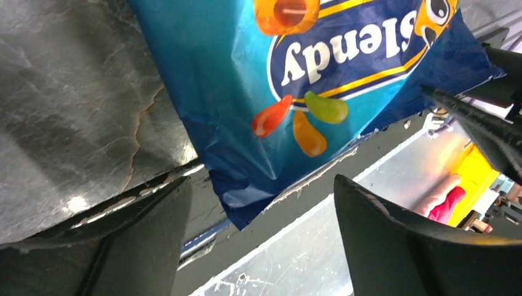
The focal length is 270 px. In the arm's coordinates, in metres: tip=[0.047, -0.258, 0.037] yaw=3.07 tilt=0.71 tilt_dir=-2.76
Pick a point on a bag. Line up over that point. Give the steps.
Bag: at (279, 97)
Spot straight below the gripper: (232, 156)
Gap right in the picture ≈ -0.003 m
Gap up in the picture ≈ 0.057 m
Picture right, in the arm's axes = (cos(yaw), sin(yaw)) = (cos(3.07), sin(3.07)) = (-0.997, 0.072)
Picture up, in the arm's axes = (-sin(yaw), cos(yaw)) = (-0.072, -0.997)
Move = gap right * picture right + gap up * picture up = -0.003 * (-0.997, 0.072) + 0.057 * (-0.072, -0.997) = (-0.001, -0.057) m
Goal = tip + move = (0.047, -0.258) + (-0.001, -0.057) = (0.046, -0.315) m
Distance to move = sqrt((-0.001)^2 + (-0.057)^2) = 0.057 m
Lined up before the move (within 0.02 m)? 0.057 >= 0.02, so no
